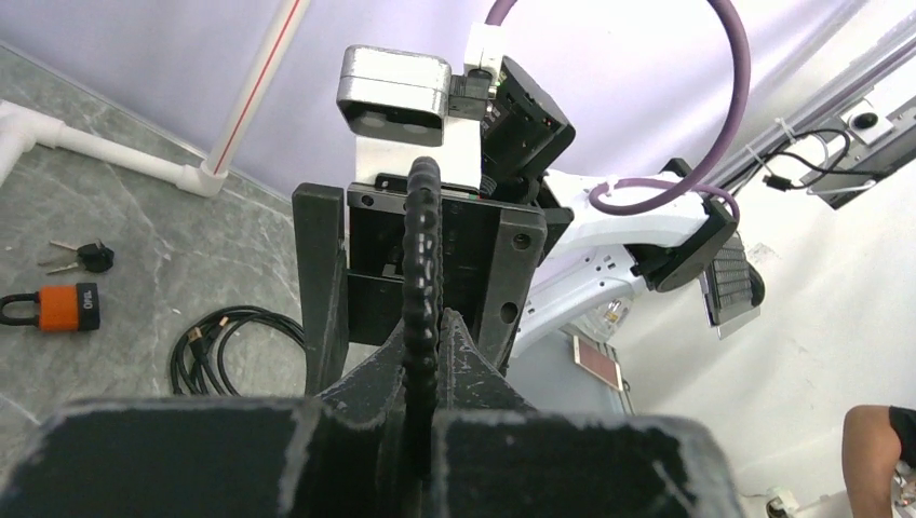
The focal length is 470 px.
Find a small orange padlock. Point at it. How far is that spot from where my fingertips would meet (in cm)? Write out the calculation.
Where the fingertips would meet: pixel (437, 316), depth ~ 14.9 cm
Small orange padlock: pixel (68, 302), depth ~ 42.5 cm
Ahead = object depth - fingertip depth = 42.5 - 14.9 = 27.6 cm
Right of the fingertips ~ -35.2 cm
Down from the fingertips ~ 2.0 cm
Distance = sqrt(ahead**2 + right**2 + down**2) = sqrt(27.6**2 + (-35.2)**2 + 2.0**2) = 44.8 cm
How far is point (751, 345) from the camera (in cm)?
143.7
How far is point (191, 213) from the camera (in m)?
0.60
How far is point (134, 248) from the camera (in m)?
0.52
